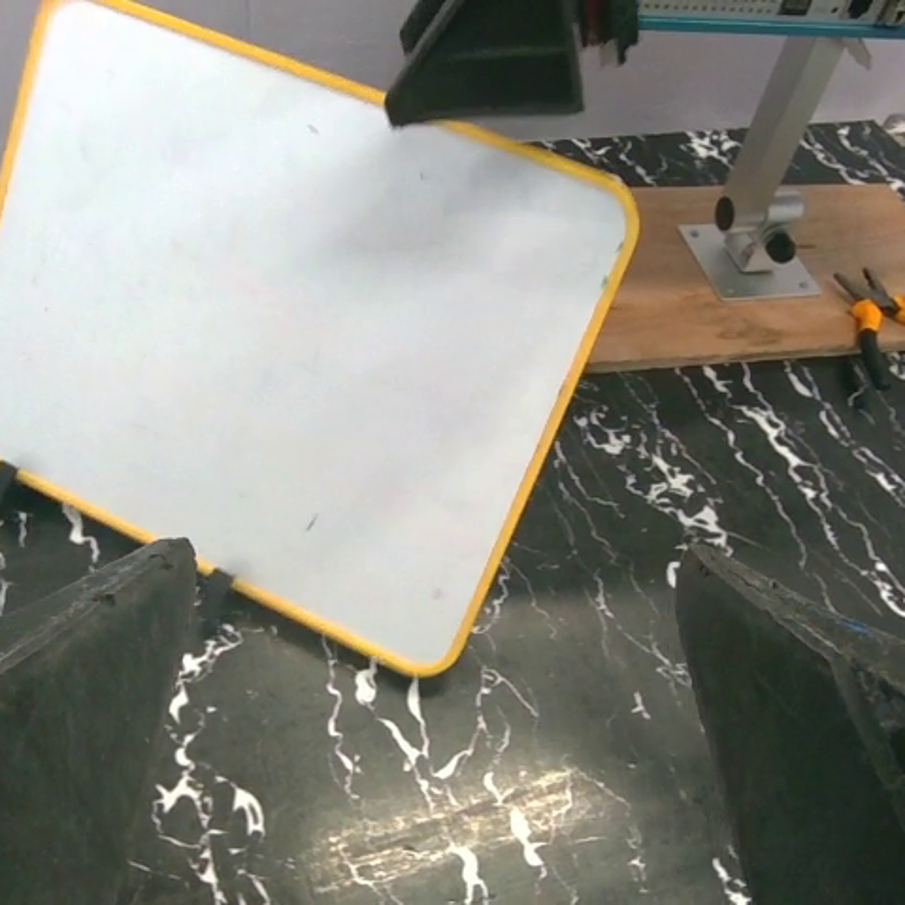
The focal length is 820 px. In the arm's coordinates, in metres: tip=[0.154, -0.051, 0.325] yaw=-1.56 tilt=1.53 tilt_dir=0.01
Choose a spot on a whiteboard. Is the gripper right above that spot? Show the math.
Whiteboard: pixel (295, 291)
Going straight down, the gripper lands at: (352, 887)
Gap right in the image ≈ -0.055 m
Gap up in the image ≈ 0.259 m
Image right, in the arm's axes = (cos(yaw), sin(yaw)) = (cos(-1.56), sin(-1.56)) = (0.011, -1.000)
Image up, in the arm's axes = (-sin(yaw), cos(yaw)) = (1.000, 0.011)
Move = gap right × image right + gap up × image up = -0.055 × (0.011, -1.000) + 0.259 × (1.000, 0.011) = (0.258, 0.058) m
Target = tip + move = (0.154, -0.051) + (0.258, 0.058) = (0.412, 0.007) m
Length of the move = √(0.258² + 0.058²) = 0.264 m
Lined up (within 0.02 m)? 0.264 ≥ 0.02, so no
